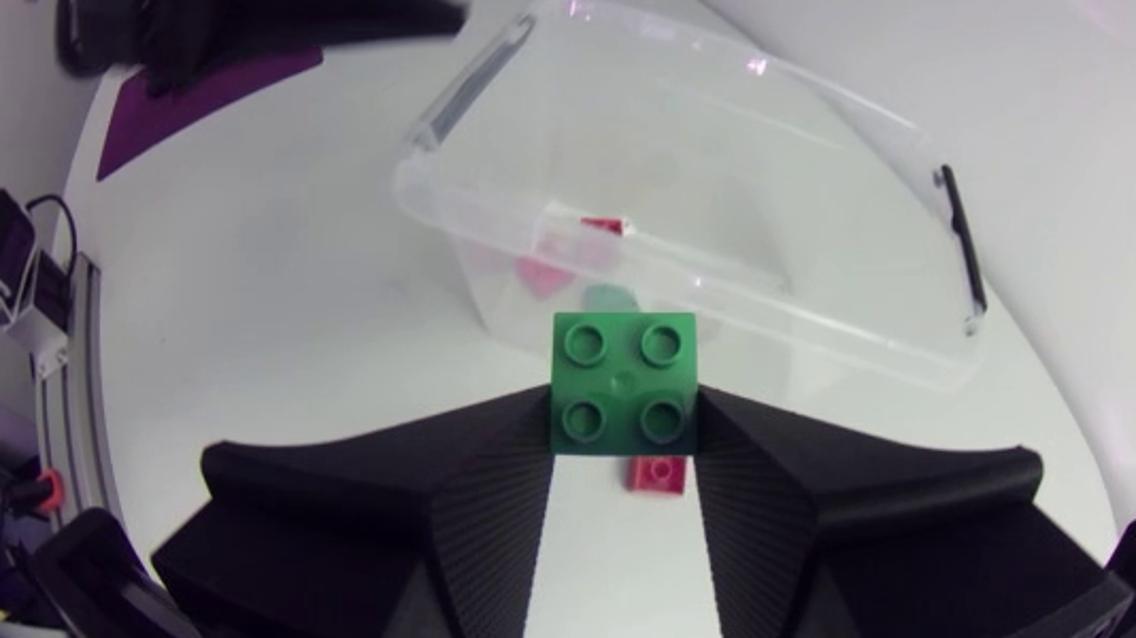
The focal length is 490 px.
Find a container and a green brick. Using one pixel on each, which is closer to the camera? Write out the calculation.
Container: at (671, 147), depth: about 33.7 cm
Green brick: at (624, 377), depth: about 10.3 cm
Comparison: 10.3 < 33.7
Answer: green brick
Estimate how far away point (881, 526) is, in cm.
4.1
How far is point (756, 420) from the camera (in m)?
0.075
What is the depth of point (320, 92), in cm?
42.7
